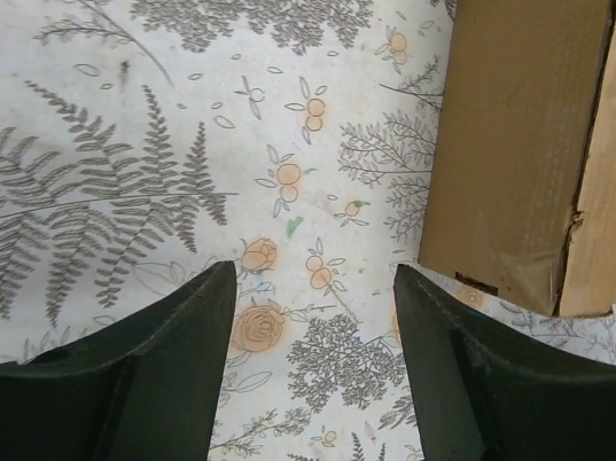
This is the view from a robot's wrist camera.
From the fingertips, how far forward (along the gripper axis) is the box at (x=563, y=31), in cm?
10.5 cm
Left/right offset of the box at (x=563, y=31) with respect to the end effector, in cm?
10.6 cm to the right
